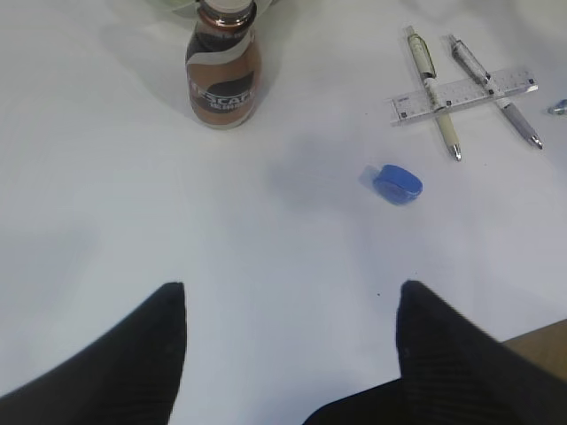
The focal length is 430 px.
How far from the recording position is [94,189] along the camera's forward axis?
370 millimetres

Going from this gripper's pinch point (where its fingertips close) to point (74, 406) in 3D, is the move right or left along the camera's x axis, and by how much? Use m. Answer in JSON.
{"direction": "left", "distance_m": 0.033}

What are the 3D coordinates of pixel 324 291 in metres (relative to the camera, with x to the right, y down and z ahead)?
(0.035, 0.081, 0.378)

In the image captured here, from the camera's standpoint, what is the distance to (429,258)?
40.0cm

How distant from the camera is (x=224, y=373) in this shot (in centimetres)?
35.0

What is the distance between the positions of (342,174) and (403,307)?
300 mm

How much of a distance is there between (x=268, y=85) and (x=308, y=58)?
0.051 m

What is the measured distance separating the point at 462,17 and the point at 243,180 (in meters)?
0.301

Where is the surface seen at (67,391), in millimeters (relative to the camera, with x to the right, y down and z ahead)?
(-34, 31, 69)

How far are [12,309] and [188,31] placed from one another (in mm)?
284

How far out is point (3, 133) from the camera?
0.370 metres

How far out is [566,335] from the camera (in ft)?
1.319

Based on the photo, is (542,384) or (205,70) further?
(205,70)

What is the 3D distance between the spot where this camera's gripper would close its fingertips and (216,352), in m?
0.256

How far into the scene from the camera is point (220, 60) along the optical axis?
303 millimetres

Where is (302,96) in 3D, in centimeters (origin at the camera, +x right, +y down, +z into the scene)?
(1.8, -9.9, 42.2)

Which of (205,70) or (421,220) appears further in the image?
(421,220)

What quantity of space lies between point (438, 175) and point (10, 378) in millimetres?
396

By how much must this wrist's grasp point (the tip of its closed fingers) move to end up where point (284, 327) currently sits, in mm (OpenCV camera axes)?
(-2, 76, 245)

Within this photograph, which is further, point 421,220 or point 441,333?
point 421,220

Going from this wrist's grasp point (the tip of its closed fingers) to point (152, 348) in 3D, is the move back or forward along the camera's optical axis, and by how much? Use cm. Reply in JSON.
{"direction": "back", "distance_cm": 2.8}

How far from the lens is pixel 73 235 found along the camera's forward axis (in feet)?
1.174

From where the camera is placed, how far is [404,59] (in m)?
0.449

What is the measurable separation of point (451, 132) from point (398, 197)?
9.1cm

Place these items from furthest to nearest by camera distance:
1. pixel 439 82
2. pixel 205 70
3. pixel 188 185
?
pixel 439 82 → pixel 188 185 → pixel 205 70

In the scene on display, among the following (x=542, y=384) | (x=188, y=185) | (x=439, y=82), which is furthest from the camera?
(x=439, y=82)

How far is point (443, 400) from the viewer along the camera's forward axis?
0.298 ft
